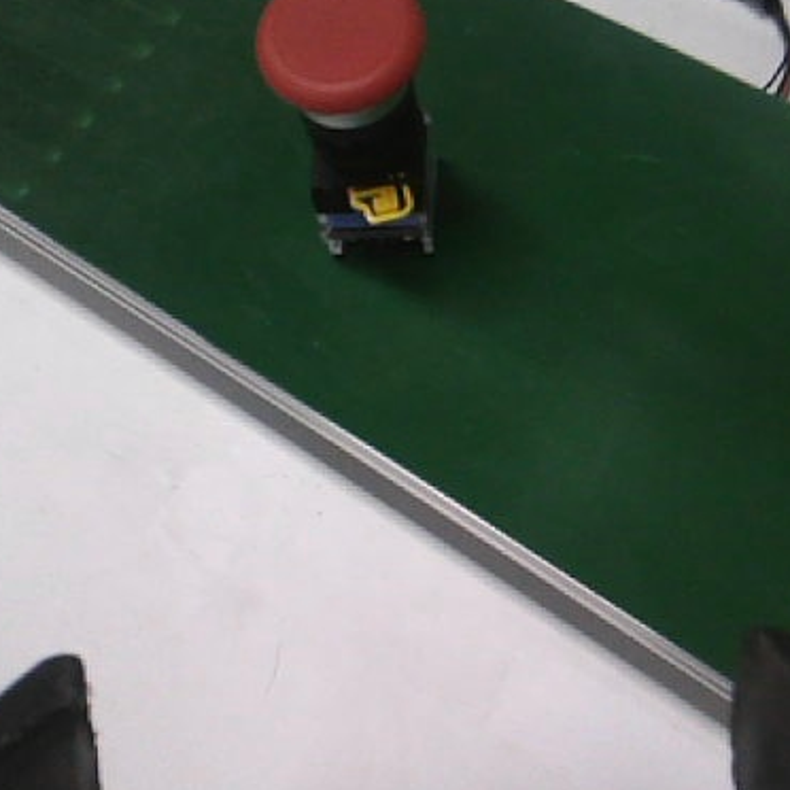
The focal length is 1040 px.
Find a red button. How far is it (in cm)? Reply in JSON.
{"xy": [340, 30], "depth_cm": 21.5}
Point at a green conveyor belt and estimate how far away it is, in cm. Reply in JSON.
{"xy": [757, 370], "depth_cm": 26.8}
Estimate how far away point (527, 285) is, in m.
0.283
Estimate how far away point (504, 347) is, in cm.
27.8
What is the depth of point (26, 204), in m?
0.311
